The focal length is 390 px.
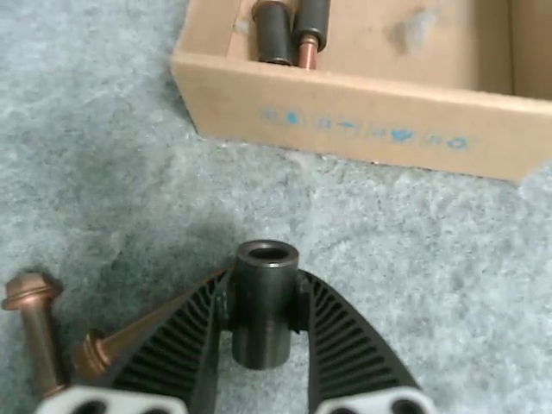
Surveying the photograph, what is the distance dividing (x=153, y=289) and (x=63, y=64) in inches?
5.21

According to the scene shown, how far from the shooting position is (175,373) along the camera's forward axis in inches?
3.27

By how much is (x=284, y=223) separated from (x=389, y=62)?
103mm

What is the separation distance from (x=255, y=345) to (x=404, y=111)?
96 millimetres

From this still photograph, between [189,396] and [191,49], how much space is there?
5.03 inches

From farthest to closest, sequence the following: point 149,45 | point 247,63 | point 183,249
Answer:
point 149,45 → point 183,249 → point 247,63

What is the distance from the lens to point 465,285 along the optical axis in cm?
15.9

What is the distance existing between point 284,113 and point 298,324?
8.3 centimetres

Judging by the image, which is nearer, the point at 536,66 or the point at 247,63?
the point at 247,63

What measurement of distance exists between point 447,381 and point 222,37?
0.598ft

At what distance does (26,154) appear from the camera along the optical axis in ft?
0.603

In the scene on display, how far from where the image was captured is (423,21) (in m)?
0.211

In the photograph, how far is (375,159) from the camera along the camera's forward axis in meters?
0.177

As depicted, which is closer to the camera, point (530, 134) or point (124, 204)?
point (530, 134)

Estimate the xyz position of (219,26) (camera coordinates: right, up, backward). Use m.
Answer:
(-0.032, 0.087, -0.186)

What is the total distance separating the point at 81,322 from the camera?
156 millimetres

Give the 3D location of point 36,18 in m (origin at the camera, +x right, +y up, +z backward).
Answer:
(-0.140, 0.106, -0.216)

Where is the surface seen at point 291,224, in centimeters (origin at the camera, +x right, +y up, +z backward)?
(0.3, -0.7, -17.0)

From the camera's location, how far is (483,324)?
0.154 metres

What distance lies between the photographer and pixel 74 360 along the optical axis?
14.2 centimetres

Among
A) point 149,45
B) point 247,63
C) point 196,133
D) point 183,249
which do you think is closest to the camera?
point 247,63

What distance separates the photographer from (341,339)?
0.095 metres

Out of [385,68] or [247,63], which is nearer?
[247,63]
